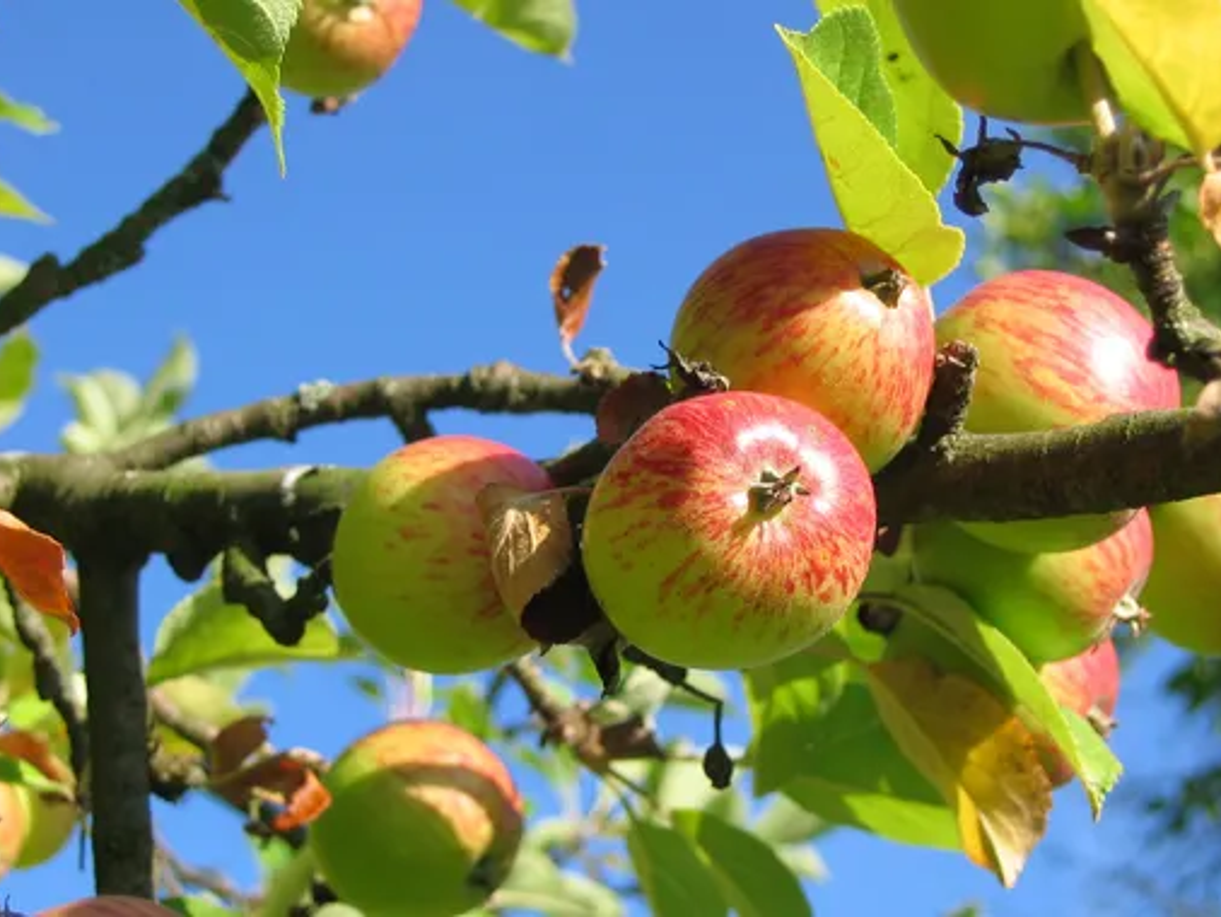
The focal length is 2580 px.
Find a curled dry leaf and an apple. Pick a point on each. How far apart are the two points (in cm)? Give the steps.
Curled dry leaf: at (968, 758), depth ≈ 71.3 cm
Apple: at (729, 532), depth ≈ 57.2 cm
Difference across the image ≈ 9.5 cm
Depth difference = 71.3 - 57.2 = 14.1 cm
Total distance = sqrt(difference across the image^2 + depth difference^2) = sqrt(9.5^2 + 14.1^2) = 17.0 cm
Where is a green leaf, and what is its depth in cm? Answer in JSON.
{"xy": [872, 174], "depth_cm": 60.9}
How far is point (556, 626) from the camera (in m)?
0.602
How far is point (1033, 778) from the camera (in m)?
0.704
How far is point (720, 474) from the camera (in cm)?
56.9
